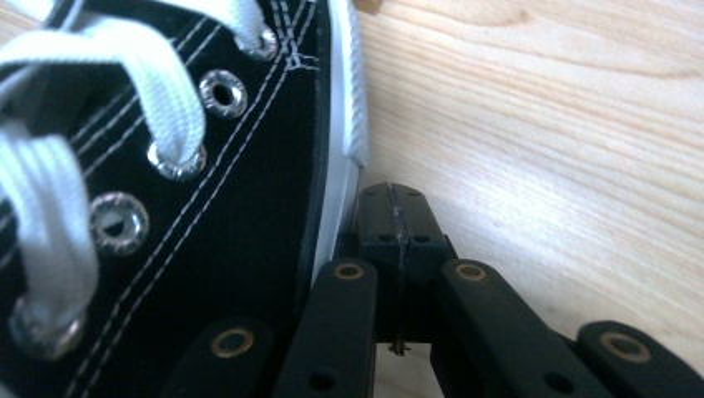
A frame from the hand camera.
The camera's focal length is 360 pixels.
camera distance: pixel [425, 378] less than pixel [666, 55]?
Answer: yes
Which is further off, pixel [628, 126] or pixel [490, 382]? Answer in a sentence.
Answer: It's pixel [628, 126].
Where along the depth axis is pixel [432, 42], counting from the camera? Answer in cm. Roughly is fine. Answer in a sentence.
Answer: The camera is 14 cm from pixel [432, 42].
